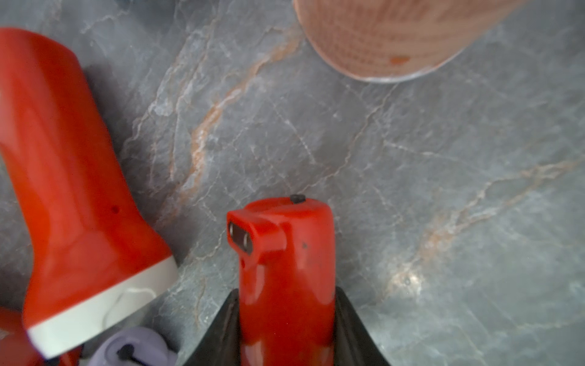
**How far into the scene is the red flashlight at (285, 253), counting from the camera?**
approximately 6.4 cm

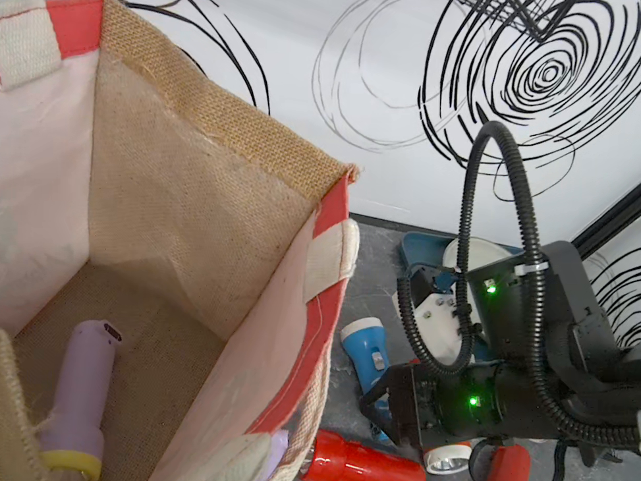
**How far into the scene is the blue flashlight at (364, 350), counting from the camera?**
approximately 47.6 cm

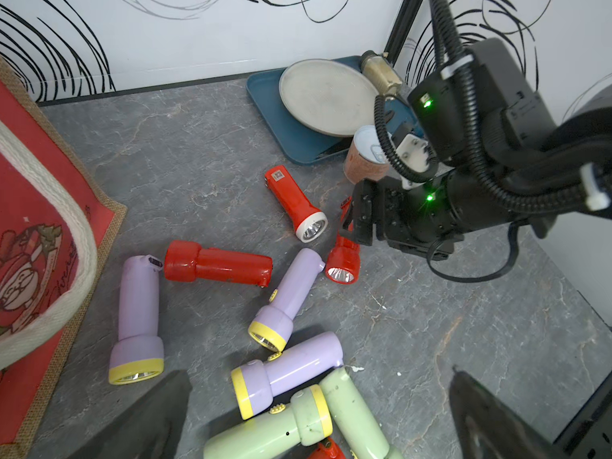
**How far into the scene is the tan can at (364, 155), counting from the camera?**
approximately 40.9 cm

